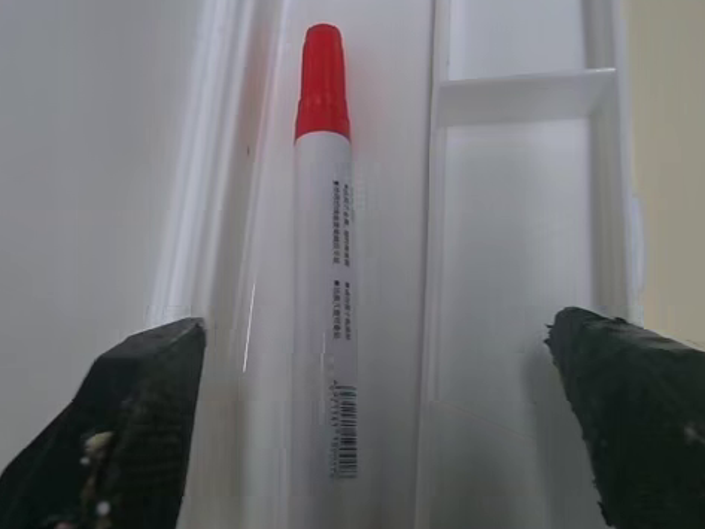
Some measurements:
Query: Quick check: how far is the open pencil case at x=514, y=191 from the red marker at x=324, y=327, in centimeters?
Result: 5.5
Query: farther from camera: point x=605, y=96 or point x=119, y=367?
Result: point x=605, y=96
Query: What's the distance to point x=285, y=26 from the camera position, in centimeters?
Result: 17.2
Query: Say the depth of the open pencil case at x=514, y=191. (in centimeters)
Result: 14.0
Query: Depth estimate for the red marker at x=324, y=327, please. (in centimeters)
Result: 12.9
